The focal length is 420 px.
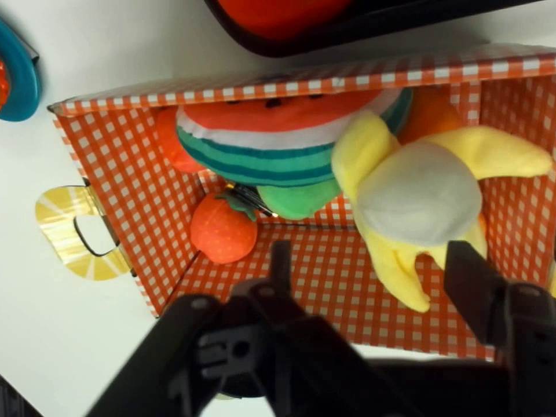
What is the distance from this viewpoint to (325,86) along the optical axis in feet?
0.602

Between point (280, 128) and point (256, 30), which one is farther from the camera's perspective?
point (256, 30)

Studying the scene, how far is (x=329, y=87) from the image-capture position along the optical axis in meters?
0.183

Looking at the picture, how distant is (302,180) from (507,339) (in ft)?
0.478

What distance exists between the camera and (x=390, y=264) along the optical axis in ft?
0.723

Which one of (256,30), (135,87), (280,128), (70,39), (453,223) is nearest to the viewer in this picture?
(453,223)

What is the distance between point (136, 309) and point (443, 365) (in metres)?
0.492

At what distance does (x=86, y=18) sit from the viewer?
31.4 centimetres

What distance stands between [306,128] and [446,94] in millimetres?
108

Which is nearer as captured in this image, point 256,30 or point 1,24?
point 256,30

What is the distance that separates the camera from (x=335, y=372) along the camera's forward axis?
3.29 inches

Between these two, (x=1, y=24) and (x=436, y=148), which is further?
(x=1, y=24)

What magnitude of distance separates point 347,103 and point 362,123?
20mm

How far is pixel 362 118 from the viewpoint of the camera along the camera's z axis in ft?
0.633

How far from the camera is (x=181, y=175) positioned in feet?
1.103

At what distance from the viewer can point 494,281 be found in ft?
0.420

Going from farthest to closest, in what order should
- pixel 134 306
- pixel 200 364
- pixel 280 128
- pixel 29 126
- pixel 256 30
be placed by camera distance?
pixel 134 306
pixel 29 126
pixel 256 30
pixel 280 128
pixel 200 364

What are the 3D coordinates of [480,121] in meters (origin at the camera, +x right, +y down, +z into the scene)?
(0.126, -0.054, 0.261)

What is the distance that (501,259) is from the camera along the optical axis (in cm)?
26.1

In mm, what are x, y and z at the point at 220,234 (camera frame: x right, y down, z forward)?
(-44, 20, 331)

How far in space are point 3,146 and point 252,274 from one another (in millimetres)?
284

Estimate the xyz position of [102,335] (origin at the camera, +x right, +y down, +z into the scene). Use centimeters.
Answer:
(-24.3, 17.6, 59.3)

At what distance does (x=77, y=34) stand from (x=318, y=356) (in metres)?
0.327
